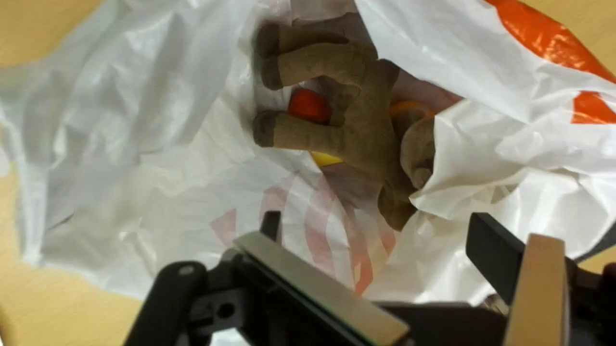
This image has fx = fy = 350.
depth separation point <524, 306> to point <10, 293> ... 13.4 in.
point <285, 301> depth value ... 3.6 in.
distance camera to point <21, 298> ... 17.1 in.
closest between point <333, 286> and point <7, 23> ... Point <333, 286>.
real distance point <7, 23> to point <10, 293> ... 12.6 in.
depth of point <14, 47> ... 11.9 in.
